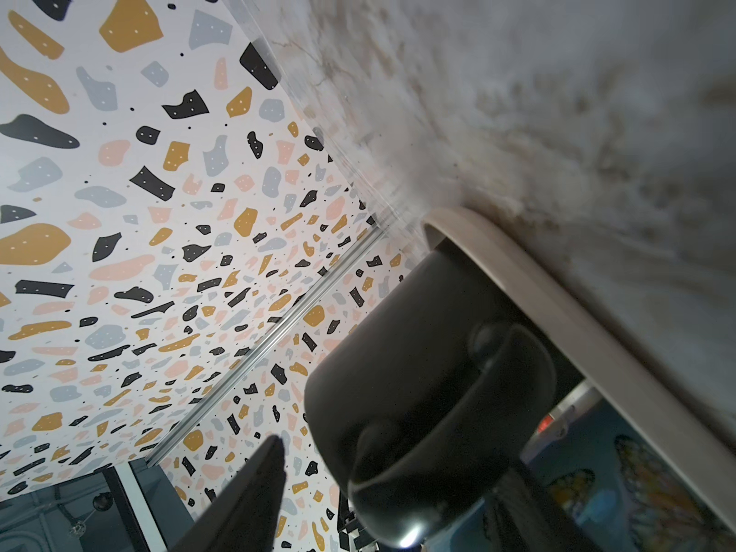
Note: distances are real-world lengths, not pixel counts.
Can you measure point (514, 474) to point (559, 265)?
0.054 m.

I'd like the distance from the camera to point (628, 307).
0.073 m.

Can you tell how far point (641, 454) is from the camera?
0.105 m.

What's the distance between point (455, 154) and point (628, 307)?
0.060 m.

